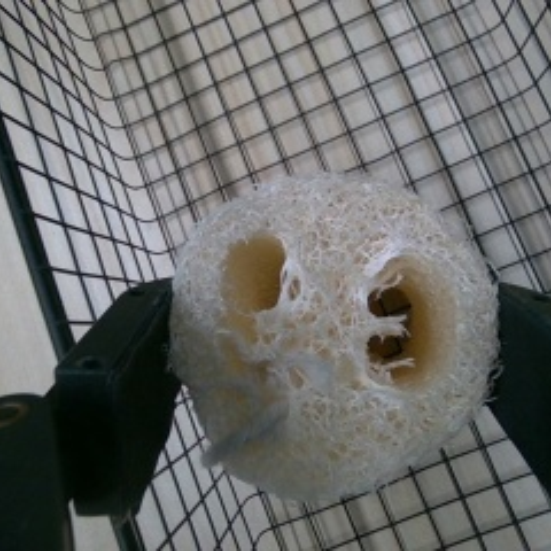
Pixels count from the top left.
The true width of the loofah is 2.2 inches.
The loofah lies at roughly 3.1 inches from the camera.
